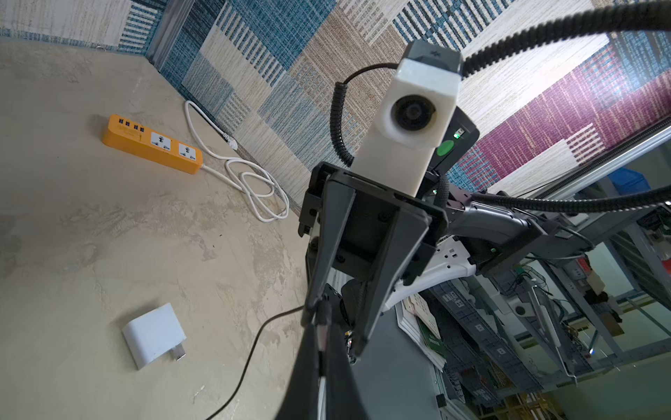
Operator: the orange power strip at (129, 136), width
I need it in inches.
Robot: ~2.1 in.
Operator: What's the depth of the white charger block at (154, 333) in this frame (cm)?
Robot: ~28.4 cm.
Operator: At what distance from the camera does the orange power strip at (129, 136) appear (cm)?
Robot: ~41.4 cm.
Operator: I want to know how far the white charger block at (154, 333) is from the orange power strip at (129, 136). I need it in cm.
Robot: ~32.0 cm.
